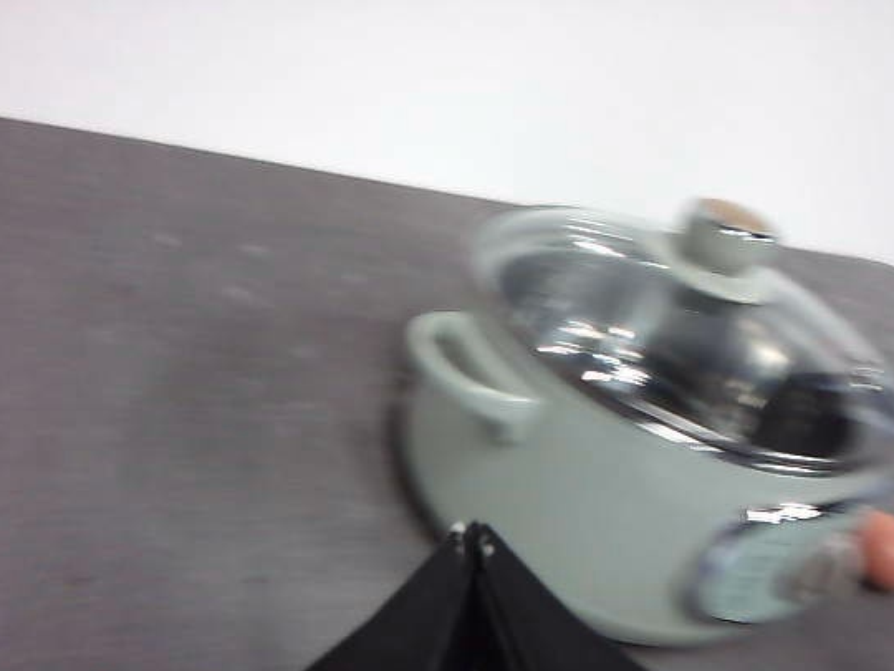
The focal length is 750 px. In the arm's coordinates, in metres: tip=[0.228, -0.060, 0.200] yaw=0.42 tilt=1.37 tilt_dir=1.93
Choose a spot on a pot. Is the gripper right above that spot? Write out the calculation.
Pot: pixel (593, 499)
Where the gripper would land: below the picture
Gap right in the picture ≈ 0.083 m
Gap up in the picture ≈ 0.150 m
Picture right, in the arm's axes = (cos(yaw), sin(yaw)) = (cos(0.42), sin(0.42)) = (0.913, 0.408)
Picture up, in the arm's axes = (-sin(yaw), cos(yaw)) = (-0.408, 0.913)
Move = gap right × picture right + gap up × picture up = 0.083 × (0.913, 0.408) + 0.150 × (-0.408, 0.913) = (0.015, 0.171) m
Target = tip + move = (0.228, -0.060) + (0.015, 0.171) = (0.243, 0.111) m
Length of the move = √(0.015² + 0.171²) = 0.172 m
Lined up (within 0.02 m)? 0.172 ≥ 0.02, so no
